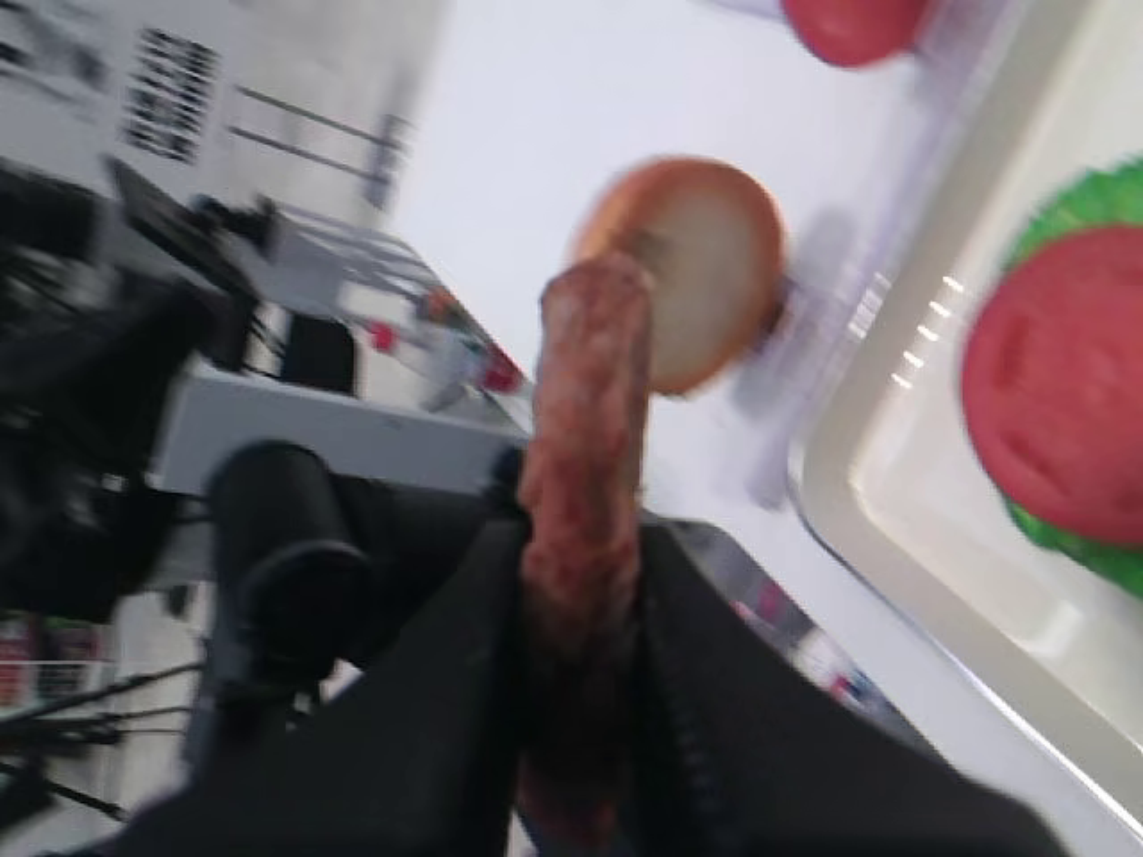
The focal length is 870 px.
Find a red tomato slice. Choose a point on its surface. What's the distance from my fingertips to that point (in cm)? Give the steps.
Where the fingertips would meet: at (573, 579), depth ~ 12.2 cm
Red tomato slice: at (1054, 356), depth ~ 24.9 cm
Forward = object depth - fingertip depth = 24.9 - 12.2 = 12.7 cm
Right of the fingertips ~ 13.6 cm
Down from the fingertips ~ -3.8 cm
Distance = sqrt(forward**2 + right**2 + down**2) = sqrt(12.7**2 + 13.6**2 + (-3.8)**2) = 19.0 cm
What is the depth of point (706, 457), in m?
0.400
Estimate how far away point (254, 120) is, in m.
2.602
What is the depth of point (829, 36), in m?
0.303
